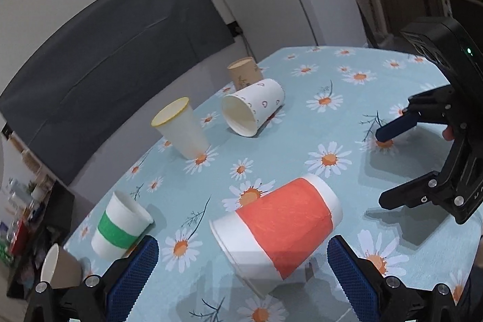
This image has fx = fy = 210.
Please check if the orange-banded white paper cup @ (268, 237)'s width goes beyond 8 cm. (yes/no) No
Does the orange-banded white paper cup @ (268, 237) or the yellow-rimmed cup @ (176, 123) sit farther from the camera? The yellow-rimmed cup
